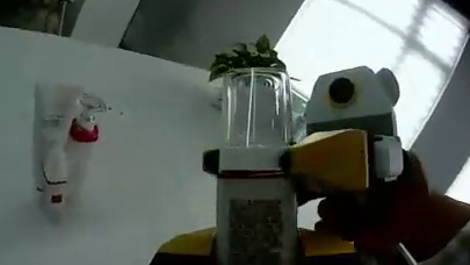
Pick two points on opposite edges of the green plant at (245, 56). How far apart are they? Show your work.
Real size ≈ 29.9 cm
Edge pixels: (214, 60), (276, 53)
Apparent size = √((276 - 214)² + (60 - 53)²) = 62 px
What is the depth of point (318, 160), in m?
0.087
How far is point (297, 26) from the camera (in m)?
2.417
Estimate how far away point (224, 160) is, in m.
0.096
